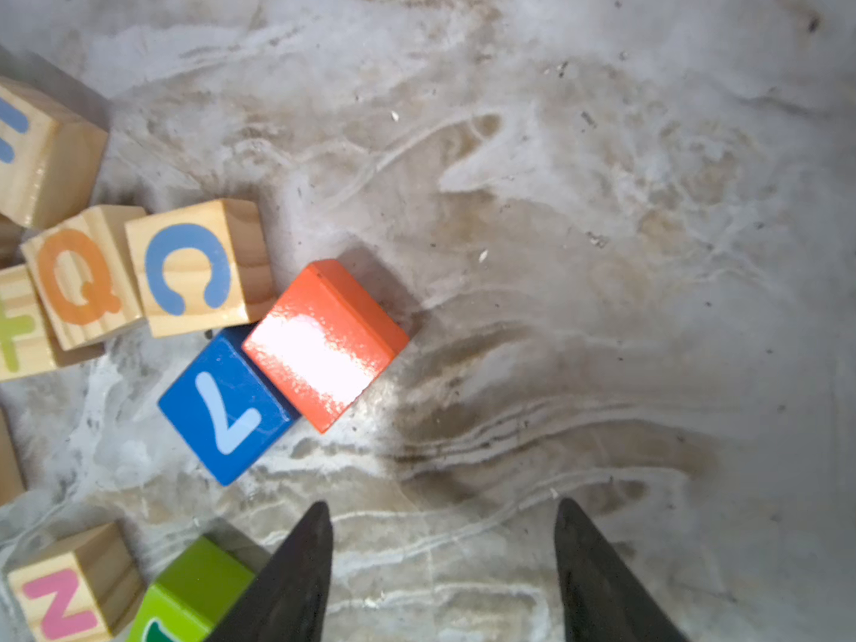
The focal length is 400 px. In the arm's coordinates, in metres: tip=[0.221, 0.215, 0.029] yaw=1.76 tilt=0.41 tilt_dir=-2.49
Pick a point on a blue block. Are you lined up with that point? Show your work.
Blue block: at (223, 404)
Going straight down, the gripper lands at: (458, 482)
Error right in the image ~ -0.059 m
Error up in the image ~ 0.021 m
Image right, in the arm's axes = (cos(yaw), sin(yaw)) = (cos(1.76), sin(1.76)) = (-0.188, 0.982)
Image up, in the arm's axes = (-sin(yaw), cos(yaw)) = (-0.982, -0.188)
Move = error right * image right + error up * image up = -0.059 * (-0.188, 0.982) + 0.021 * (-0.982, -0.188) = (-0.010, -0.062) m
New position = tip + move = (0.221, 0.215) + (-0.010, -0.062) = (0.211, 0.153) m
Distance to move = sqrt((-0.010)**2 + (-0.062)**2) = 0.063 m
Lined up (within 0.02 m)? 0.063 >= 0.02, so no
